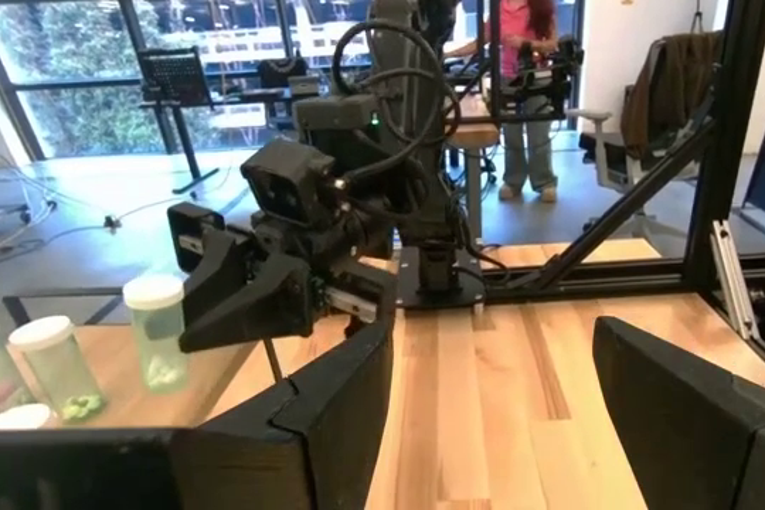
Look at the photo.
Question: How far to go forward till I'm level with the white cap at (46, 332), in millimetres? Answer in JSON.
Answer: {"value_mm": 130}

Question: Side of the white cap at (46, 332) with respect to the end effector: left or right? Answer in JSON.
Answer: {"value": "left"}

